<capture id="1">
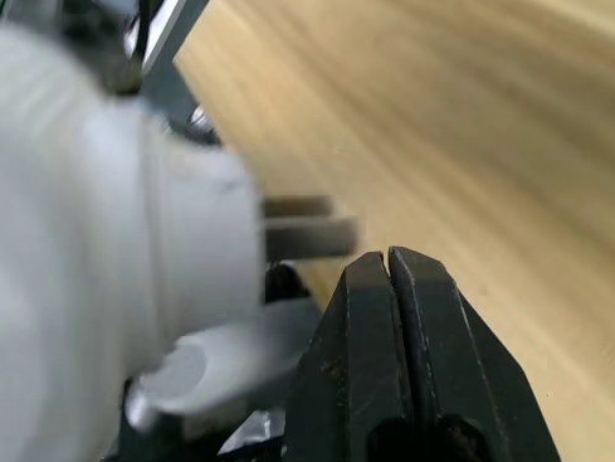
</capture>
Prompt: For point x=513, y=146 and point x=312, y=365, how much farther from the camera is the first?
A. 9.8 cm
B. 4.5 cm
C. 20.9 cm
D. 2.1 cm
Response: C

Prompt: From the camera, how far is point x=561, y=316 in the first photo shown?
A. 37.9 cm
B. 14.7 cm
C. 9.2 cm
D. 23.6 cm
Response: D

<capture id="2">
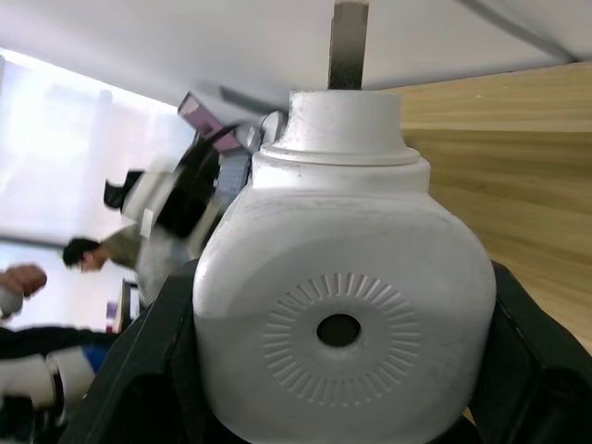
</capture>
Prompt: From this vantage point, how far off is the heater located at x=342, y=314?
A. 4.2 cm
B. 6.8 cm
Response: B

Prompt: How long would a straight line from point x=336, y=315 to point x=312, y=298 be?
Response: 0.7 cm

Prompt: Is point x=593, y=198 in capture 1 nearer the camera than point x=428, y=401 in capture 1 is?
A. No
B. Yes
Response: A

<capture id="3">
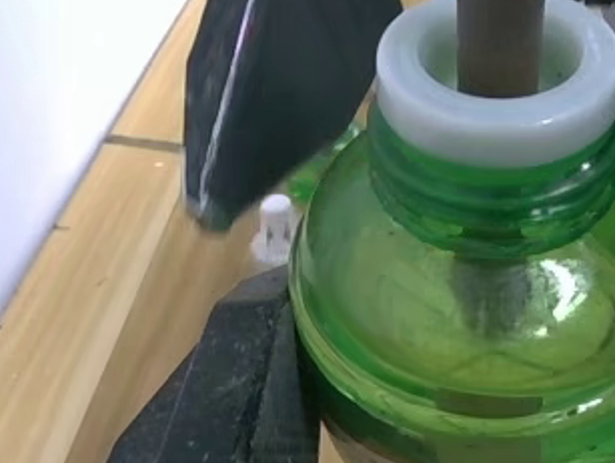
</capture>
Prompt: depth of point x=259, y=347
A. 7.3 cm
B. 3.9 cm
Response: A

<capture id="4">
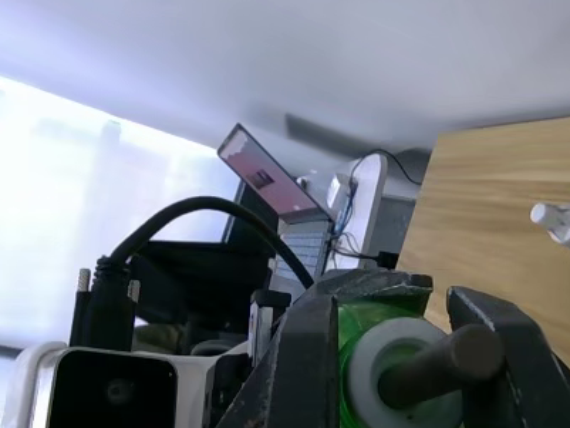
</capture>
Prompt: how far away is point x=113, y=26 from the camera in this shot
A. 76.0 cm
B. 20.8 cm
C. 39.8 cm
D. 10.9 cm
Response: A

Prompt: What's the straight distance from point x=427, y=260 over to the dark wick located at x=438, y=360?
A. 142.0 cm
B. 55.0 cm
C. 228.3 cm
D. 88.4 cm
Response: B

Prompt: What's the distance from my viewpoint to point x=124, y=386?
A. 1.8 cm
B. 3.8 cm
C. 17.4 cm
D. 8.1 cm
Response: C

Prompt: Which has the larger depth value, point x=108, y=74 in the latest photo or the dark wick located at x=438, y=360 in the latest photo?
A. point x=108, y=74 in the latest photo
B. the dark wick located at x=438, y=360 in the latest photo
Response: A

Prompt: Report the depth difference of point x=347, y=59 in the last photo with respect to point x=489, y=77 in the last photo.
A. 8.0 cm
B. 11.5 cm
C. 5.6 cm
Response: A

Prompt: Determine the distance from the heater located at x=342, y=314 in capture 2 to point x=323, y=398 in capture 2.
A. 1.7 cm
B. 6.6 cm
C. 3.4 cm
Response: A

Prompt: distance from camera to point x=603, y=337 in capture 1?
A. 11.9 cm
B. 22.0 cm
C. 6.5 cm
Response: B

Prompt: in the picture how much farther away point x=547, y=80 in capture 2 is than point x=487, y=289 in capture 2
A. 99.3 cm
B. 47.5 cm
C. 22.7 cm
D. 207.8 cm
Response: C

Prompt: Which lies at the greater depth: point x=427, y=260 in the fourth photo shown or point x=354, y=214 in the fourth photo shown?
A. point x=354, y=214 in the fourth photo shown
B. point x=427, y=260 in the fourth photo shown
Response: A

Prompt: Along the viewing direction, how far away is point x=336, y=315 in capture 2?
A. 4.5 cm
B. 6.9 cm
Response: B

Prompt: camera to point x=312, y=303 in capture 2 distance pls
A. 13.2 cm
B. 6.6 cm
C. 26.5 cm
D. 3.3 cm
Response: B

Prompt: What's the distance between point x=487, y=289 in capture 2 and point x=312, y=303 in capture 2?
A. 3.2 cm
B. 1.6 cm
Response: A

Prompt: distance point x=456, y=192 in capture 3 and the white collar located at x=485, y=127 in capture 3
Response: 0.7 cm

